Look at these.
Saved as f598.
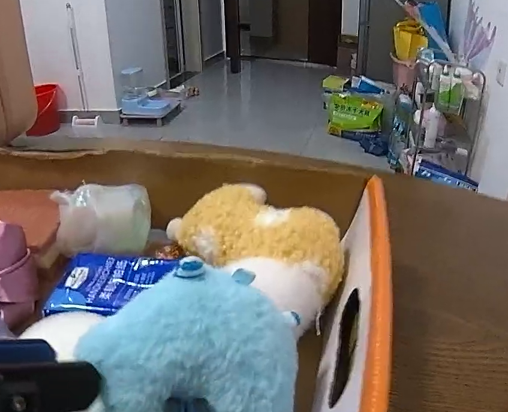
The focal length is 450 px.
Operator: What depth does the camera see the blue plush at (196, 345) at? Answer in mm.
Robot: 135
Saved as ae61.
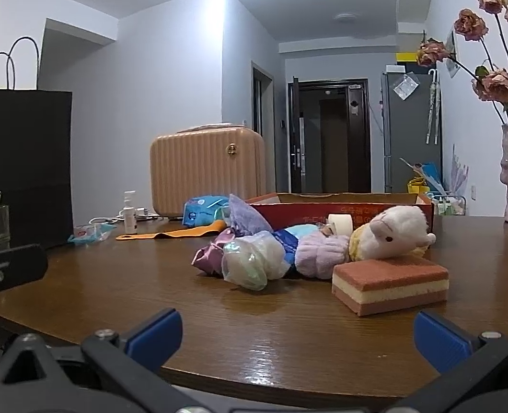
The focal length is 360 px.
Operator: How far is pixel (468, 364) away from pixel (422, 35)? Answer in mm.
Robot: 4287
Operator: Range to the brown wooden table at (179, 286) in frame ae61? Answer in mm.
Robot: 409
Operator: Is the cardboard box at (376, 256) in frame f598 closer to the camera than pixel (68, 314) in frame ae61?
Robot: yes
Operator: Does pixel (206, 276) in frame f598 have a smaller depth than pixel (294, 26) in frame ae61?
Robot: yes
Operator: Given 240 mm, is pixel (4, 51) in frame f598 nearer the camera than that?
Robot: no
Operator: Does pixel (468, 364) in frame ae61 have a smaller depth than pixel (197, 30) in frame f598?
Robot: yes
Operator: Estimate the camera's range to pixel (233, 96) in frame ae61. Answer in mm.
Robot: 3452
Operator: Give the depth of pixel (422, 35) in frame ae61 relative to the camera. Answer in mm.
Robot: 3389
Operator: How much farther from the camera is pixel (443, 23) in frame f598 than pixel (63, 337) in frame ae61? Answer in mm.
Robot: 2001
